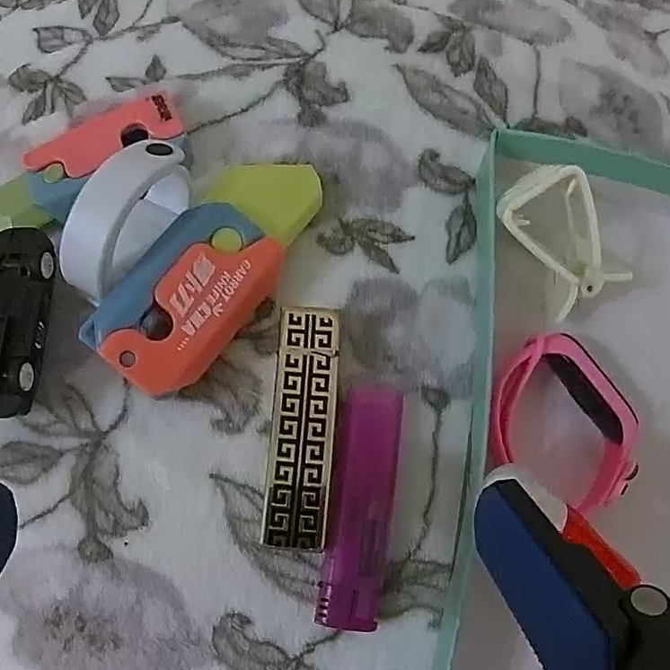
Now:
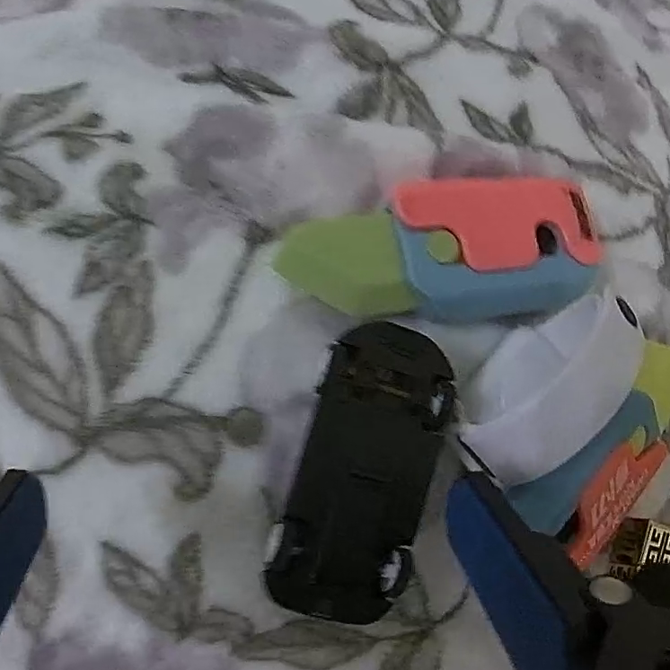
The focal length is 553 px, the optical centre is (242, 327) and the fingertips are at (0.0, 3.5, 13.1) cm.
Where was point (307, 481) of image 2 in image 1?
out of view
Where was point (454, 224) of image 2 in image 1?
[60, 157]
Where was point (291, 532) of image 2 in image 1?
out of view
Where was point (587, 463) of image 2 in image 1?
[150, 267]
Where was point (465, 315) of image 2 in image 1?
[62, 207]
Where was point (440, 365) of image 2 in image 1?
[43, 242]
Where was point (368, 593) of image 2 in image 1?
[3, 391]
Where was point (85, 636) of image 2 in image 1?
out of view
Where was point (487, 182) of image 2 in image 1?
[89, 121]
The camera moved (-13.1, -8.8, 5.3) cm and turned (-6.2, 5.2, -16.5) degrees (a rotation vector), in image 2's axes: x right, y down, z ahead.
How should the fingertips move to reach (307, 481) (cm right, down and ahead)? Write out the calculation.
In image 1: out of view, so can't triangulate
Estimated depth ≈ 12.6 cm
Right of the camera = (x - centre x) × depth / focal length = (307 - 242) × 12.6 / 553 = 1.5 cm
Down from the camera = (y - centre y) × depth / focal length = (481 - 327) × 12.6 / 553 = 3.5 cm
Offset = (right, down, depth) - fingertips = (1.5, 3.5, 12.6) - (0.0, 3.5, 13.1) = (1.5, 0.0, -0.5) cm
Between the fingers? yes
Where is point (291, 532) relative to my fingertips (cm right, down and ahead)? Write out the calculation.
In image 1: out of view, so can't triangulate
Estimated depth ≈ 12.2 cm
Right of the camera ≈ 1.1 cm
Down from the camera ≈ 4.8 cm
Offset = (right, down, depth) - fingertips = (1.1, 4.8, 12.2) - (0.0, 3.5, 13.1) = (1.1, 1.3, -0.9) cm
Between the fingers? maybe
